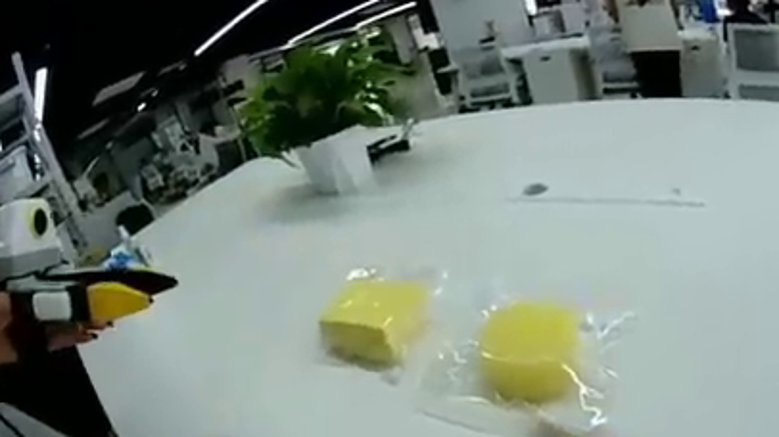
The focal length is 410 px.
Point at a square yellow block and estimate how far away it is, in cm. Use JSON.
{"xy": [373, 317], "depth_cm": 36.8}
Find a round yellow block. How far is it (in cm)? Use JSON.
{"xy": [530, 351], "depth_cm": 27.3}
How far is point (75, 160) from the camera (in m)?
4.642
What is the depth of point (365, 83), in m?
0.776
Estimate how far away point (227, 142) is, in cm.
512.8
